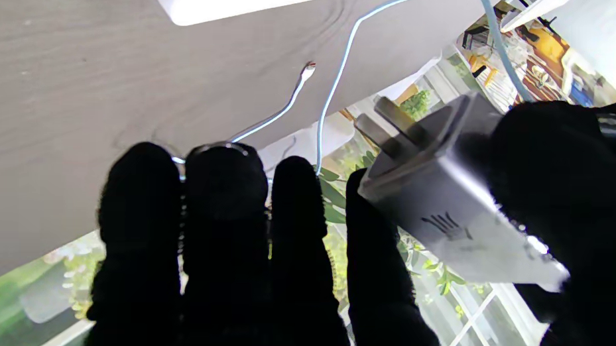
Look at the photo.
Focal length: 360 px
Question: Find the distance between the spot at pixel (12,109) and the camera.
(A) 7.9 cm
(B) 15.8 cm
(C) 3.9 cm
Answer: (B) 15.8 cm

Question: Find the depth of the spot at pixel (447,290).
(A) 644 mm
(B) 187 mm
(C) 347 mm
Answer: (A) 644 mm

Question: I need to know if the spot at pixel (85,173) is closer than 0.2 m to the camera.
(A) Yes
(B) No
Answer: (B) No

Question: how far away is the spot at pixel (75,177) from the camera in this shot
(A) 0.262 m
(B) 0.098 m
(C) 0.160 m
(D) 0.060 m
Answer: (A) 0.262 m

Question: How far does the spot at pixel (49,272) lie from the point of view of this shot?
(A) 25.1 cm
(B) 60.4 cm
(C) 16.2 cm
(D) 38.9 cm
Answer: (D) 38.9 cm

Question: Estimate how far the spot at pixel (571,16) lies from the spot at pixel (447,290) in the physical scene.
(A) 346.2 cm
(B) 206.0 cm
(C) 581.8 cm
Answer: (B) 206.0 cm

